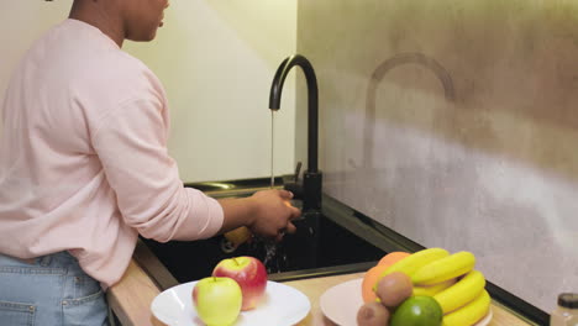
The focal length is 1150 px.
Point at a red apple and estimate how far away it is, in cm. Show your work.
Position in the image: (245, 278)
Opposite edges: (229, 259), (262, 296)
Size in pixels = sqrt((262 - 229)^2 + (296 - 259)^2) = 50 px
Real size: about 8.2 cm
Depth = focal length * real size / size in pixels = 1150 * 8.2 / 50 = 188.6 cm
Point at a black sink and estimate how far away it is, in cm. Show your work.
Position in the image: (276, 257)
Opposite edges: (159, 259), (384, 252)
Size in pixels = sqrt((384 - 159)^2 + (259 - 252)^2) = 225 px
Real size: about 48.5 cm
Depth = focal length * real size / size in pixels = 1150 * 48.5 / 225 = 247.9 cm
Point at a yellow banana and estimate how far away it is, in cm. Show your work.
Position in the image: (414, 262)
Opposite edges: (373, 285), (445, 250)
Size in pixels = sqrt((445 - 373)^2 + (285 - 250)^2) = 80 px
Real size: about 12.7 cm
Depth = focal length * real size / size in pixels = 1150 * 12.7 / 80 = 182.6 cm
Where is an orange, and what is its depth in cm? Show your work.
Position in the image: (378, 272)
Opposite edges: (362, 295), (395, 252)
Size in pixels = sqrt((395 - 362)^2 + (295 - 252)^2) = 54 px
Real size: about 8.8 cm
Depth = focal length * real size / size in pixels = 1150 * 8.8 / 54 = 187.4 cm
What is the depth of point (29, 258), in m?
2.025
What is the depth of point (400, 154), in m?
2.329
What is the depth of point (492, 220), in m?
2.034
